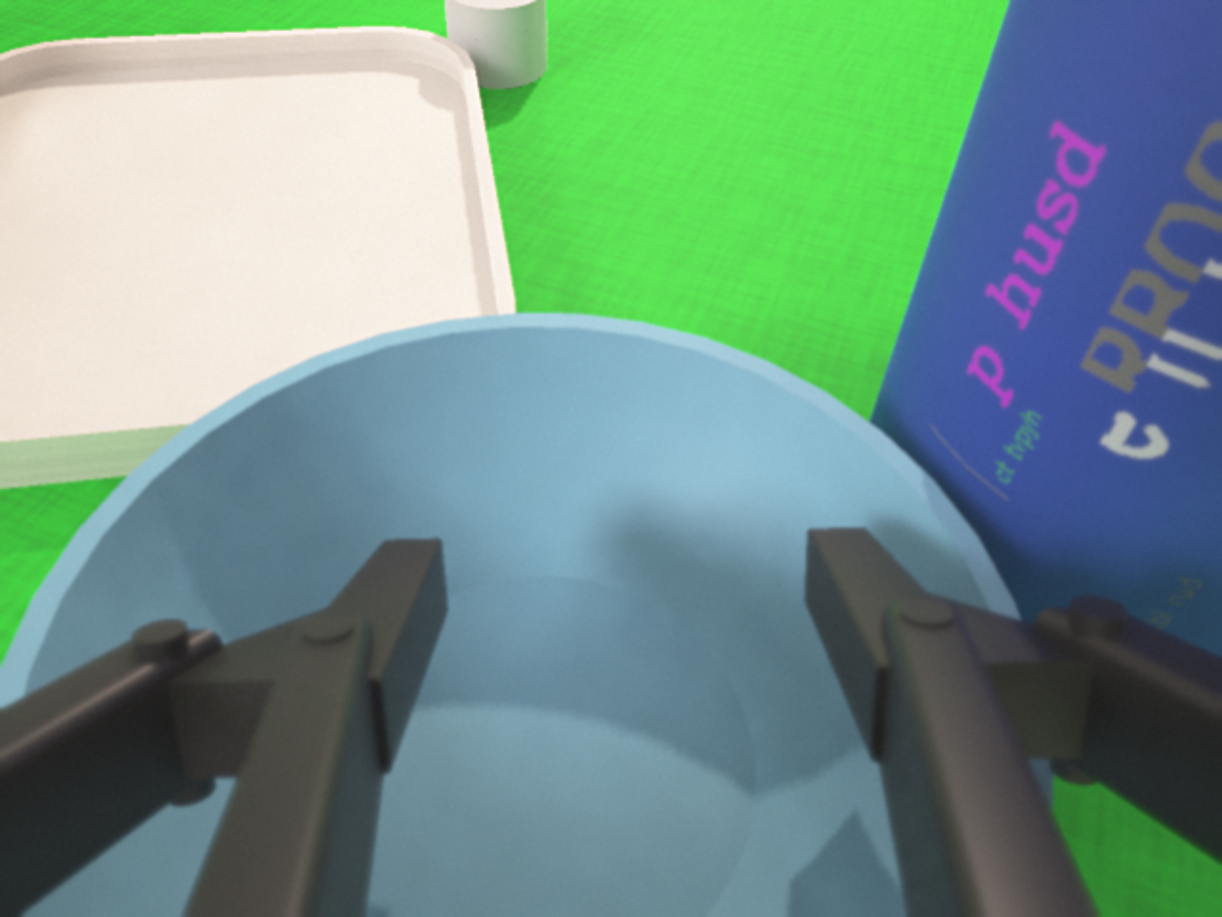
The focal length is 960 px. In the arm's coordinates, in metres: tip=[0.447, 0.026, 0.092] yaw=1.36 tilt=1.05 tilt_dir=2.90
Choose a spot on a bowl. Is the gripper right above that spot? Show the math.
Bowl: at (573, 625)
Going straight down, the gripper lands at: (617, 670)
Error right in the image: about -0.006 m
Error up in the image: about 0.007 m
Image right, in the arm's axes = (cos(yaw), sin(yaw)) = (cos(1.36), sin(1.36)) = (0.209, 0.978)
Image up, in the arm's axes = (-sin(yaw), cos(yaw)) = (-0.978, 0.209)
Move = error right * image right + error up * image up = -0.006 * (0.209, 0.978) + 0.007 * (-0.978, 0.209) = (-0.008, -0.004) m
Goal = tip + move = (0.447, 0.026) + (-0.008, -0.004) = (0.439, 0.022) m
Length of the move = sqrt((-0.008)^2 + (-0.004)^2) = 0.009 m
Lined up (within 0.02 m)? 0.009 < 0.02, so yes
